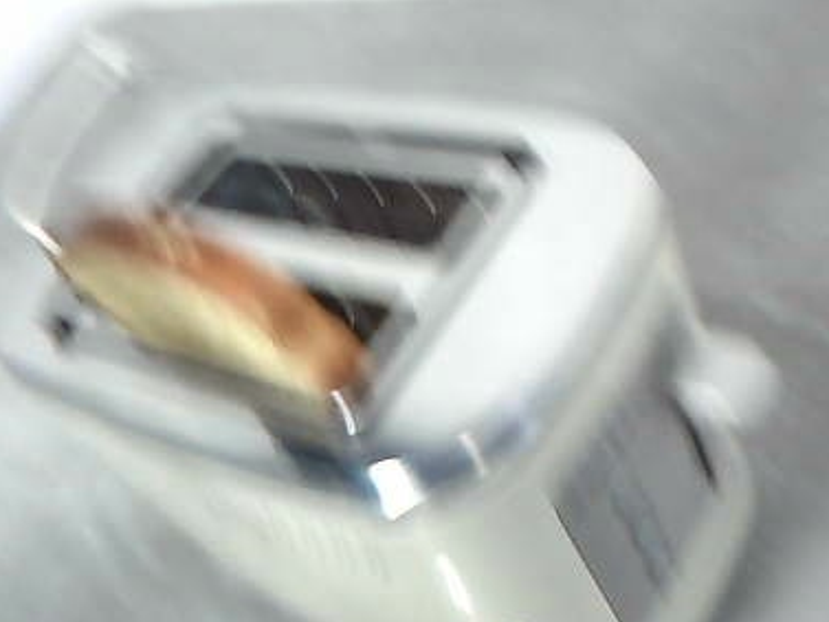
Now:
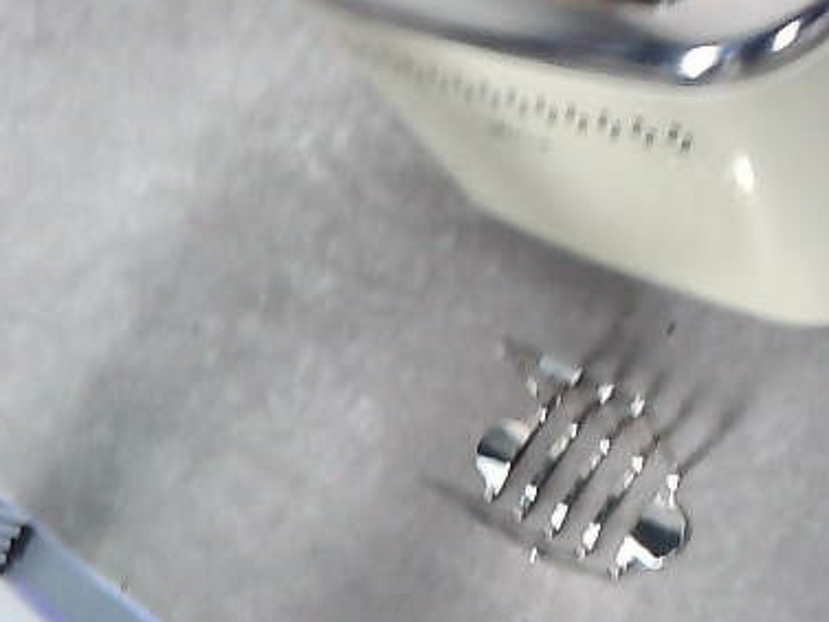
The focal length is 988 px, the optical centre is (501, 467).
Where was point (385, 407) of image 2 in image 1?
out of view
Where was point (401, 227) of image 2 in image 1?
[171, 599]
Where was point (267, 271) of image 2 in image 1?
out of view
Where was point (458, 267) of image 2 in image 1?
out of view
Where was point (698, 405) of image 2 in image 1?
out of view
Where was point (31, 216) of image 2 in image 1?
out of view
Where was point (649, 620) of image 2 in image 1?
out of view
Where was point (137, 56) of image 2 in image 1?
out of view
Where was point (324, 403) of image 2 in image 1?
out of view
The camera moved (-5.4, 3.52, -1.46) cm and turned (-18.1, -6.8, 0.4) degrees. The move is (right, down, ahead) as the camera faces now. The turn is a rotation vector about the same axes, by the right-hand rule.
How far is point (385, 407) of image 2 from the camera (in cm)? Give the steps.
Match in image 1: out of view, so can't triangulate
Depth ≈ 51.0 cm
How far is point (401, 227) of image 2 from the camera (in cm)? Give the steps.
Match in image 1: (171, 599)
Lens distortion: small
Corrected for the turn = (171, 599) rotated by (18.1, 6.8, -0.4) degrees = (296, 286)
Disparity in x = 296 - 401 = -105 px
Pixels from centre = 296 - 501 = -205 px
Depth = (focal length * move right - pixels from centre * move ahead) / disparity = (988 * (-5.4) - (-205) * (-1.46)) / (-105) = (-5335.2 - 299.3) / (-105) = -5634.5 / (-105) = 53.7 cm
